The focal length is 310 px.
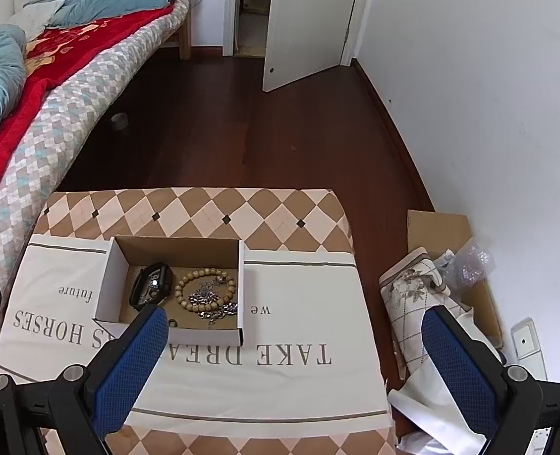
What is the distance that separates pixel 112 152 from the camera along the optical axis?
1.245m

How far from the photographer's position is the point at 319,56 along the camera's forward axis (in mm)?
1785

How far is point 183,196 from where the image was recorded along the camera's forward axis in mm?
520

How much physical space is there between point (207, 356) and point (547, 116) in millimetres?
902

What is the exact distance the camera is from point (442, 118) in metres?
1.014

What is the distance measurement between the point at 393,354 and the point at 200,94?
5.233 ft

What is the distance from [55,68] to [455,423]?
5.292 feet

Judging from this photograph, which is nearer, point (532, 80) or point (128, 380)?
point (128, 380)

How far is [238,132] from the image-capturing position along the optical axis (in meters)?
1.398

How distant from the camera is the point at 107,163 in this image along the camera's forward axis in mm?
1199

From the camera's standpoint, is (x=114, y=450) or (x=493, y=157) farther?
(x=493, y=157)

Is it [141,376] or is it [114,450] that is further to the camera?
[114,450]

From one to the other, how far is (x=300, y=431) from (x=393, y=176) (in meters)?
1.231

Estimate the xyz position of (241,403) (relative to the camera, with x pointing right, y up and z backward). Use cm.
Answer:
(-4.9, -21.6, -33.0)

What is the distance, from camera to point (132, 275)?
41.5 cm

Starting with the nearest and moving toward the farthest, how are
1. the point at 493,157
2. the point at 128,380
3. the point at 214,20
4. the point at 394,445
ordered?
the point at 128,380, the point at 394,445, the point at 493,157, the point at 214,20

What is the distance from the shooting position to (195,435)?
0.296 m

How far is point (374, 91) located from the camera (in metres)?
1.687

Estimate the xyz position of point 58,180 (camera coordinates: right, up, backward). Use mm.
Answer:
(-532, 108, -584)

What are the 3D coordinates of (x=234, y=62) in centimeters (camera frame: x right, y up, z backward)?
(-32.9, 115.4, -190.7)

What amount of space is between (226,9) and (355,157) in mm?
1397

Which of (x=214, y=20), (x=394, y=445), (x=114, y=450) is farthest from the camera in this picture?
(x=214, y=20)

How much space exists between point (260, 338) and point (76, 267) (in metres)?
0.313
